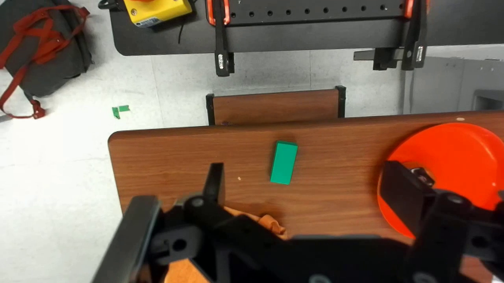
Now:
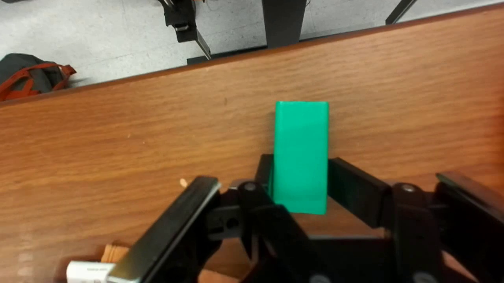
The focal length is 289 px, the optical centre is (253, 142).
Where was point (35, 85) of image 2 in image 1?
[55, 26]
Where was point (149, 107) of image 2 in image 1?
[226, 145]
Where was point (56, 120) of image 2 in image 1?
[179, 146]
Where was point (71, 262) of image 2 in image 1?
hidden
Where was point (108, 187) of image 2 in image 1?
[203, 177]
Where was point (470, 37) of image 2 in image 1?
[372, 134]
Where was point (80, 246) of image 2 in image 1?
hidden
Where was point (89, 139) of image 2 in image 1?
[196, 156]
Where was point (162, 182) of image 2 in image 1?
[229, 177]
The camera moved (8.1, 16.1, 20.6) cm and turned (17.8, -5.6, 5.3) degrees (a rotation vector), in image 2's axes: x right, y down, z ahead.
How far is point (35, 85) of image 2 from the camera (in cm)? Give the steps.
Match in image 1: (55, 26)
Lens distortion: small
With the camera's turn undone = (55, 26) rotated by (-17.8, 5.6, -5.3) degrees = (99, 140)
Disparity in x = 99 - 35 = 64 px
Pixels from centre = 99 - 253 = -154 px
Depth = (focal length * move right - pixels from centre * move ahead) / disparity = (289 * 8.1 - (-154) * 20.6) / 64 = (2340.9 - (-3172.4)) / 64 = 5513.3 / 64 = 86.1 cm
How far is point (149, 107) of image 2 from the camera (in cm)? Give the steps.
Match in image 1: (226, 145)
Lens distortion: small
With the camera's turn undone = (226, 145) rotated by (-17.8, 5.6, -5.3) degrees = (259, 239)
Disparity in y = 239 - 107 = 132 px
Pixels from centre = 239 - 142 = 97 px
Depth = (focal length * move down - pixels from centre * move ahead) / disparity = (289 * 16.1 - 97 * 20.6) / 132 = (4652.9 - 1998.2) / 132 = 2654.7 / 132 = 20.1 cm
